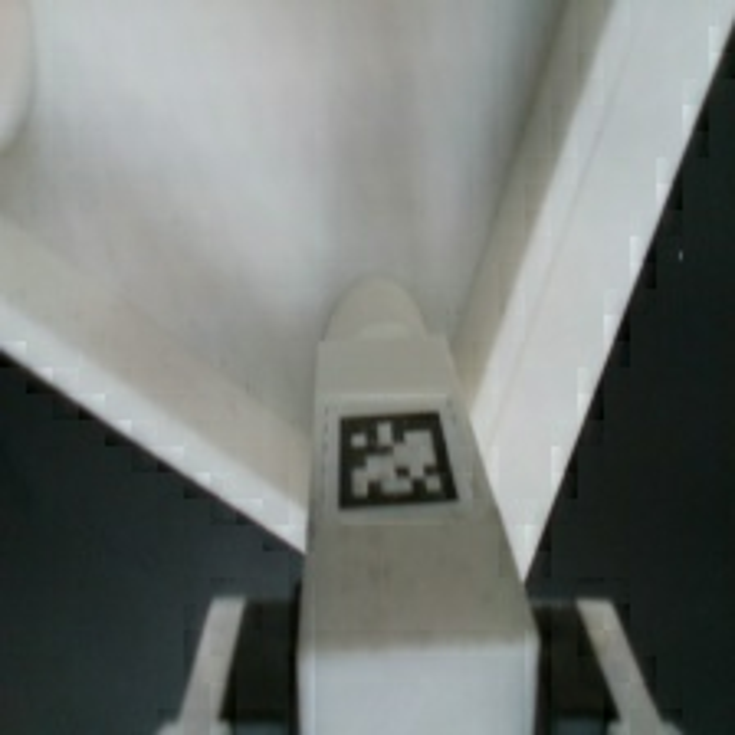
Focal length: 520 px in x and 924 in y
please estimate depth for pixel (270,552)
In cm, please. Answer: 16.5
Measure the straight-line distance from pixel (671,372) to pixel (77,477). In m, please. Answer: 0.184
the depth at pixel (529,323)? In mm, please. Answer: 128
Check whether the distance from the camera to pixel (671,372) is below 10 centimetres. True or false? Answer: False
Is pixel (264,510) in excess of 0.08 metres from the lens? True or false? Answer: True
